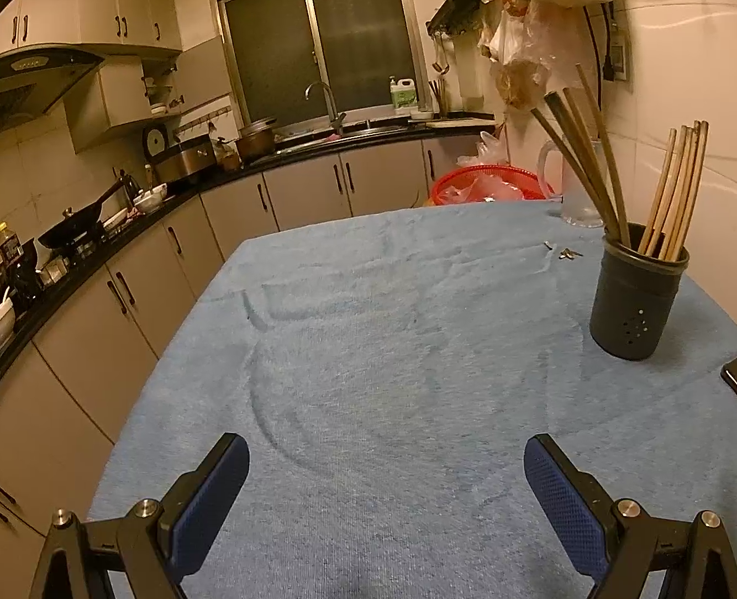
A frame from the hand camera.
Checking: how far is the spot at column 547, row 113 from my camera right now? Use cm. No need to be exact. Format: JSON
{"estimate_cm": 82}
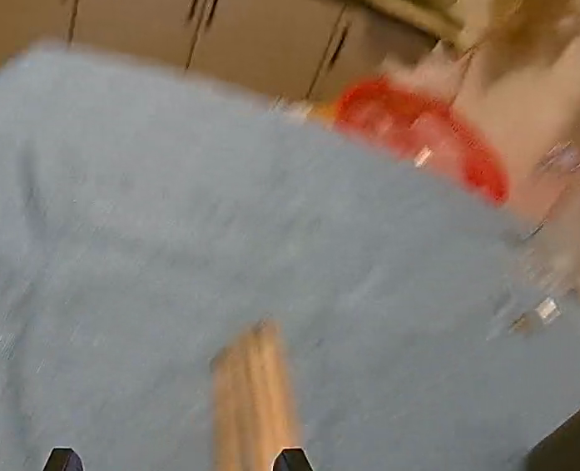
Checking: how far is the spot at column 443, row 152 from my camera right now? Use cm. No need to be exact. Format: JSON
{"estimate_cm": 82}
